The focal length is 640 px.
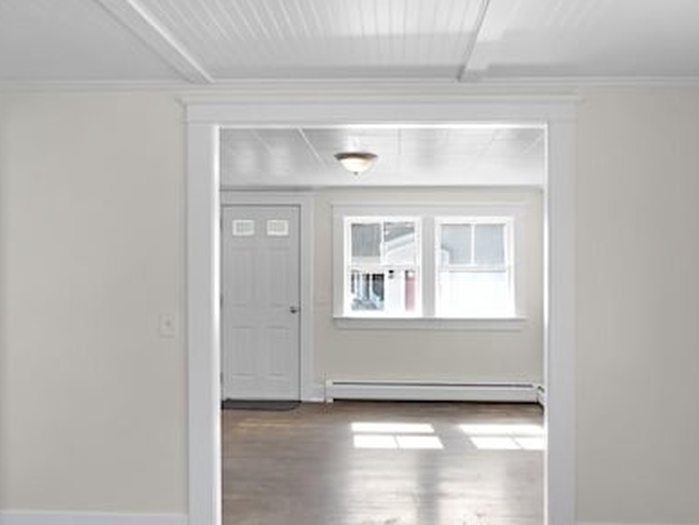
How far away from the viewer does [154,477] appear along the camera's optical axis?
3216 millimetres

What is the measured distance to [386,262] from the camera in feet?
23.2

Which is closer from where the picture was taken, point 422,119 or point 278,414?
point 422,119

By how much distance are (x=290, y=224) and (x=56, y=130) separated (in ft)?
12.7

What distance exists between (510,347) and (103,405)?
15.2 ft

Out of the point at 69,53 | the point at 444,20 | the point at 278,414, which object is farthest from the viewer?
the point at 278,414

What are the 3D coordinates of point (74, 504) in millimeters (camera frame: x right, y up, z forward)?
(-1382, -1221, 3240)

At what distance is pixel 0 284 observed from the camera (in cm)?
332

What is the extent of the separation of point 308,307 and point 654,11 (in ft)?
16.9

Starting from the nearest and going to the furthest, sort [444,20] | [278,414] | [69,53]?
[444,20] → [69,53] → [278,414]

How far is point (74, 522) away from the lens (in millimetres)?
3230

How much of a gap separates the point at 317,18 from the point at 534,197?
4953mm

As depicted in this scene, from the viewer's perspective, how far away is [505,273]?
697cm

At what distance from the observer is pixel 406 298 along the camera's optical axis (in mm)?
7046

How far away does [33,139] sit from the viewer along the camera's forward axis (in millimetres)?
3333

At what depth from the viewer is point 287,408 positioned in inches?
258

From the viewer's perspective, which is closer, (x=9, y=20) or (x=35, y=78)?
(x=9, y=20)

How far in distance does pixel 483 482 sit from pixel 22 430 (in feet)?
9.01

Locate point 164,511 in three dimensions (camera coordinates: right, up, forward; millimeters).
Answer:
(-924, -1251, 3203)

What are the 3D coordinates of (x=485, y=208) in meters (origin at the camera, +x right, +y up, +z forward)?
(1.48, 0.58, 6.92)

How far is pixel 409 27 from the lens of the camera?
2483 mm

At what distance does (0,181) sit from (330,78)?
5.71 ft
